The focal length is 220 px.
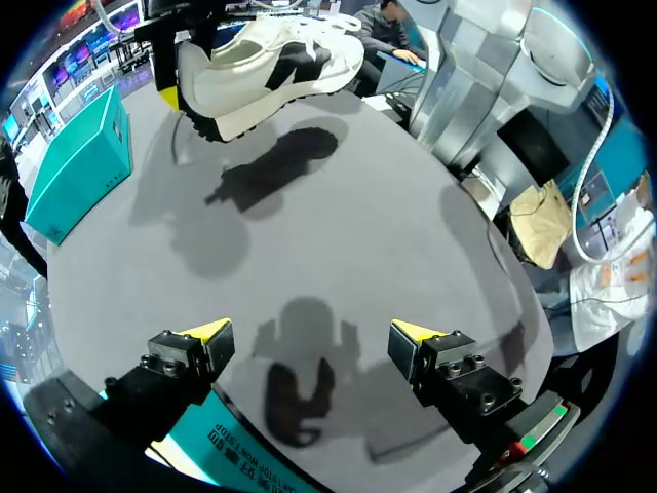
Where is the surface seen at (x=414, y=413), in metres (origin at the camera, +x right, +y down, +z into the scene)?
(0.137, 0.249, 0.231)

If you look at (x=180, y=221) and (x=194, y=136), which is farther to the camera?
(x=194, y=136)

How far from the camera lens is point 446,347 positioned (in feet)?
0.21

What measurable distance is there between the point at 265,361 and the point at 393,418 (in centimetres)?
20.3

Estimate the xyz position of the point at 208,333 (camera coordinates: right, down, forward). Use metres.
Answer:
(-0.052, 0.040, 0.085)

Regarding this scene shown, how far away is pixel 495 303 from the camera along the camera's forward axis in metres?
0.32

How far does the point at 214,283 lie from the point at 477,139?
0.88m

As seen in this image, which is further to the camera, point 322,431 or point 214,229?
point 214,229

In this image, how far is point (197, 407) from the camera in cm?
19.3

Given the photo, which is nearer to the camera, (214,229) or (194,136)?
(214,229)

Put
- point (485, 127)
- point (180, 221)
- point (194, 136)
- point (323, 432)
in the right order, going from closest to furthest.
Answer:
point (323, 432) < point (180, 221) < point (194, 136) < point (485, 127)

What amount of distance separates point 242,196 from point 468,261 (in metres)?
0.42

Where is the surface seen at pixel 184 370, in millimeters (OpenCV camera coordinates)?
(-48, 43, 55)

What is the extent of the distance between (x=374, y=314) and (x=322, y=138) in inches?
13.64

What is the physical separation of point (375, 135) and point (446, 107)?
0.38 meters

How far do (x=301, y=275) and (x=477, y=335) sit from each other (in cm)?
32.7

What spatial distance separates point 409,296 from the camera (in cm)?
30.3

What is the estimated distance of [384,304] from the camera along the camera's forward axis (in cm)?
29.3

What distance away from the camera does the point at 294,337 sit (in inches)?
10.24

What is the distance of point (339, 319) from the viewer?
0.910 feet

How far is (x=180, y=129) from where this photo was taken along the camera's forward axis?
380 mm

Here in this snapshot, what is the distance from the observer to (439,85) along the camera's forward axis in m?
0.52

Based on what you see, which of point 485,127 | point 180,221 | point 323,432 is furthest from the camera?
point 485,127
